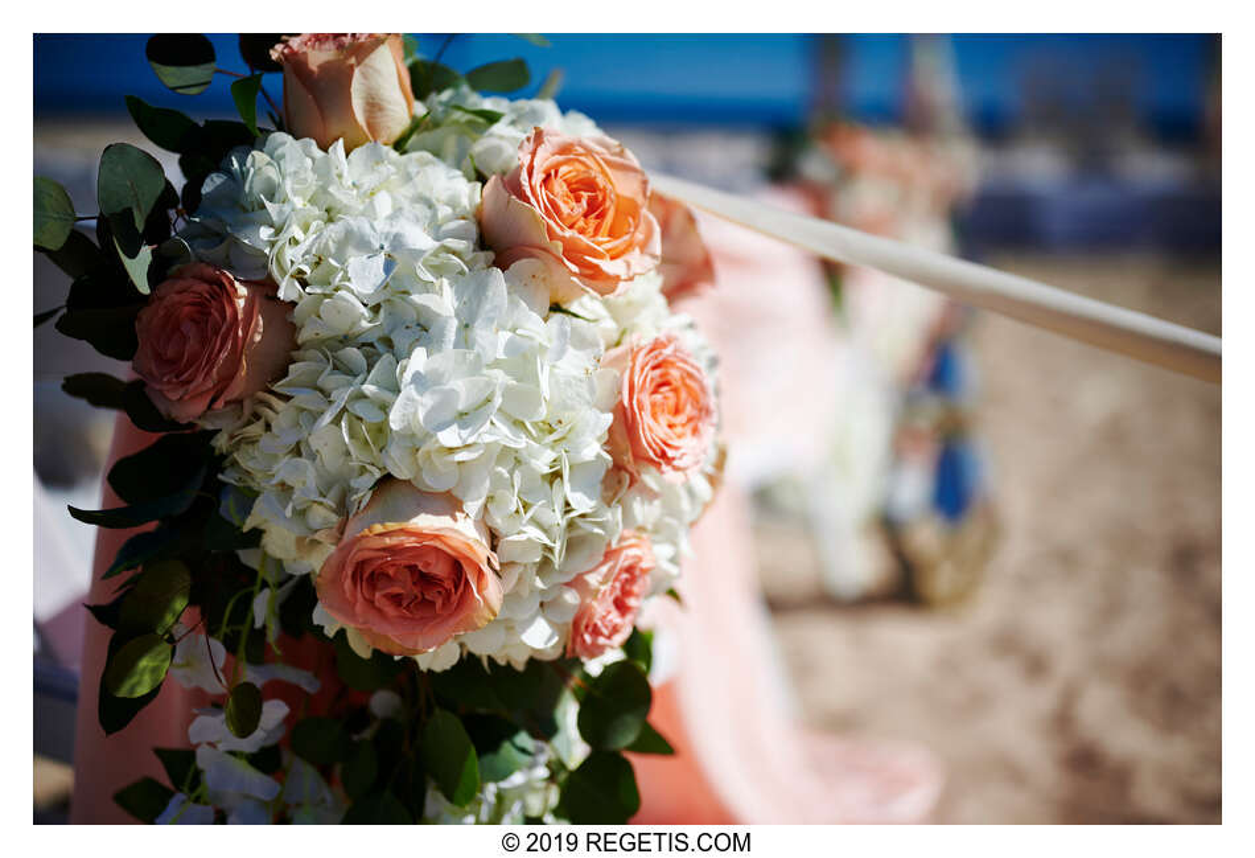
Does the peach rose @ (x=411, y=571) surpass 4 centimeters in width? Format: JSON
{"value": true}

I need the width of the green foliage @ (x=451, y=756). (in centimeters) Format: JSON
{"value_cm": 2.5}

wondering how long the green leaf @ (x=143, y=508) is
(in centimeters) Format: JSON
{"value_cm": 5.4}

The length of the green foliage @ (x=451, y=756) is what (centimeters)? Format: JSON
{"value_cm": 4.5}

